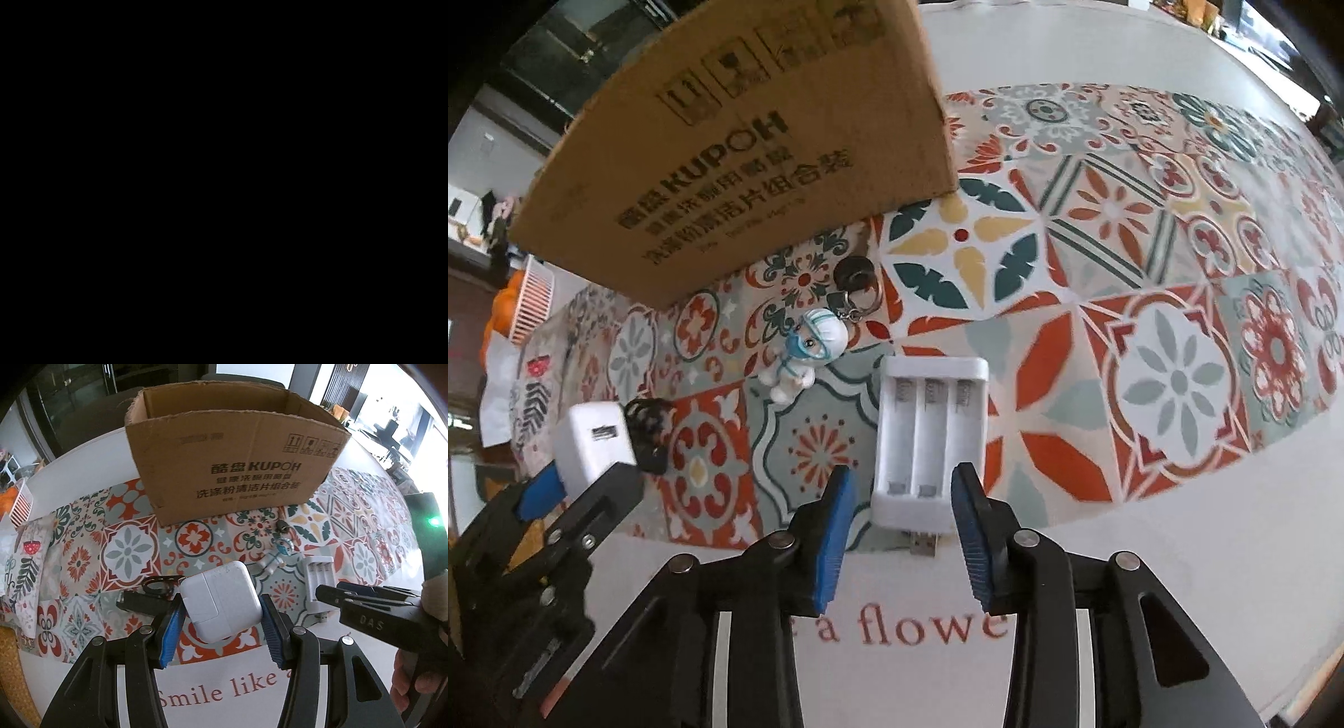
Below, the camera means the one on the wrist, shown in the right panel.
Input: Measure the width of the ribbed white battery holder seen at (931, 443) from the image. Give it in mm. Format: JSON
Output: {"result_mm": 48}
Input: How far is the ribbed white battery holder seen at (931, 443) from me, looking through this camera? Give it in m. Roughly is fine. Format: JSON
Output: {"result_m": 0.15}
